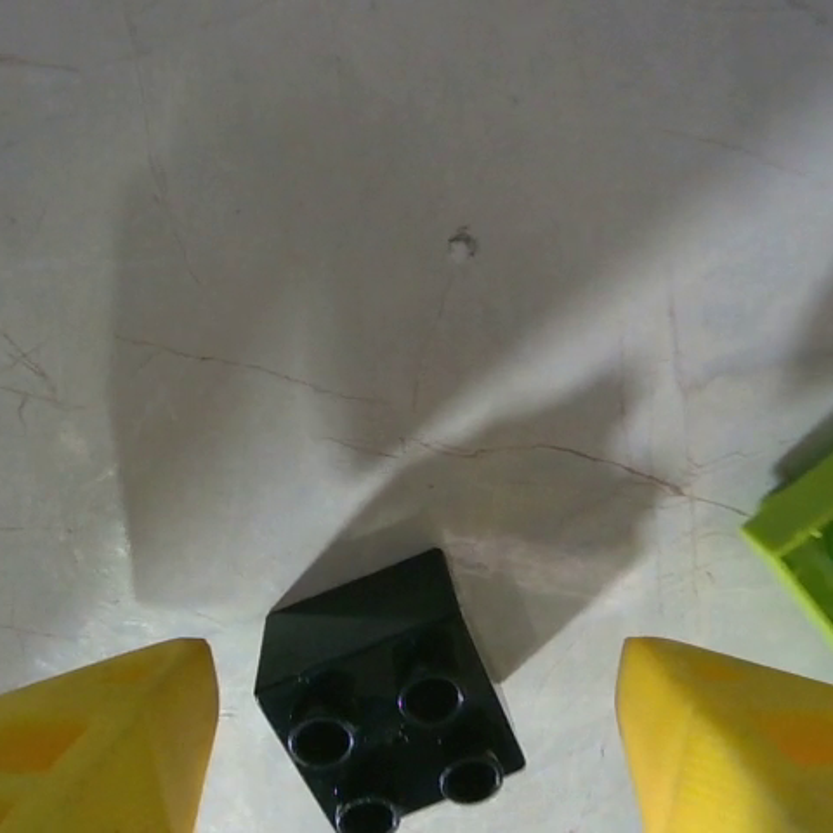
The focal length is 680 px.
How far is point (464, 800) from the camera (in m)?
0.10
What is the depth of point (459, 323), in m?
0.10
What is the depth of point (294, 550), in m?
0.11
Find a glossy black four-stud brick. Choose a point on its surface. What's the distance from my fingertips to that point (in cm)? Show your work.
Where the fingertips would meet: pixel (415, 676), depth ≈ 9.3 cm
Glossy black four-stud brick: pixel (386, 695), depth ≈ 9.6 cm
Forward = object depth − fingertip depth = 9.6 − 9.3 = 0.3 cm
Right of the fingertips ≈ -0.4 cm
Down from the fingertips ≈ 0.4 cm
Total distance = √(forward² + right² + down²) = √(0.3² + (-0.4)² + 0.4²) = 0.6 cm
